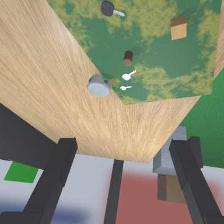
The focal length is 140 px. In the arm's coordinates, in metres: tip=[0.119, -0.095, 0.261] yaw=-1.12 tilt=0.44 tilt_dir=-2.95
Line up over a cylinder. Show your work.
Cylinder: pixel (128, 58)
Where the gripper would land: (143, 3)
Offset right in the image ≈ -0.024 m
Offset up in the image ≈ -0.114 m
Image right, in the arm's axes = (cos(yaw), sin(yaw)) = (cos(-1.12), sin(-1.12)) = (0.436, -0.900)
Image up, in the arm's axes = (-sin(yaw), cos(yaw)) = (0.900, 0.436)
Move = offset right × image right + offset up × image up = -0.024 × (0.436, -0.900) + (-0.114) × (0.900, 0.436) = (-0.113, -0.028) m
New position = tip + move = (0.119, -0.095) + (-0.113, -0.028) = (0.006, -0.123) m
Distance to move = √((-0.113)² + (-0.028)²) = 0.116 m
Lined up to begin with (within 0.02 m)? 0.116 ≥ 0.02, so no
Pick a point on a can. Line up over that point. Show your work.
Can: pixel (99, 85)
Where the gripper would land: (143, 3)
Offset right in the image ≈ -0.117 m
Offset up in the image ≈ -0.235 m
Image right, in the arm's axes = (cos(yaw), sin(yaw)) = (cos(-1.12), sin(-1.12)) = (0.436, -0.900)
Image up, in the arm's axes = (-sin(yaw), cos(yaw)) = (0.900, 0.436)
Move = offset right × image right + offset up × image up = -0.117 × (0.436, -0.900) + (-0.235) × (0.900, 0.436) = (-0.263, 0.003) m
New position = tip + move = (0.119, -0.095) + (-0.263, 0.003) = (-0.144, -0.092) m
Distance to move = √((-0.263)² + 0.003²) = 0.263 m
Lined up to begin with (within 0.02 m)? 0.263 ≥ 0.02, so no
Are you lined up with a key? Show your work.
Key: pixel (109, 9)
Where the gripper would land: (143, 3)
Offset right in the image ≈ -0.069 m
Offset up in the image ≈ -0.014 m
Image right, in the arm's axes = (cos(yaw), sin(yaw)) = (cos(-1.12), sin(-1.12)) = (0.436, -0.900)
Image up, in the arm's axes = (-sin(yaw), cos(yaw)) = (0.900, 0.436)
Move = offset right × image right + offset up × image up = -0.069 × (0.436, -0.900) + (-0.014) × (0.900, 0.436) = (-0.043, 0.056) m
New position = tip + move = (0.119, -0.095) + (-0.043, 0.056) = (0.076, -0.039) m
Distance to move = √((-0.043)² + 0.056²) = 0.071 m
Lined up (within 0.02 m)? 0.071 ≥ 0.02, so no
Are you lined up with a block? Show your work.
Block: pixel (178, 27)
Where the gripper would land: (143, 3)
Offset right in the image ≈ 0.078 m
Offset up in the image ≈ -0.025 m
Image right, in the arm's axes = (cos(yaw), sin(yaw)) = (cos(-1.12), sin(-1.12)) = (0.436, -0.900)
Image up, in the arm's axes = (-sin(yaw), cos(yaw)) = (0.900, 0.436)
Move = offset right × image right + offset up × image up = 0.078 × (0.436, -0.900) + (-0.025) × (0.900, 0.436) = (0.012, -0.081) m
New position = tip + move = (0.119, -0.095) + (0.012, -0.081) = (0.131, -0.176) m
Distance to move = √(0.012² + (-0.081)²) = 0.082 m
Lined up (within 0.02 m)? 0.082 ≥ 0.02, so no
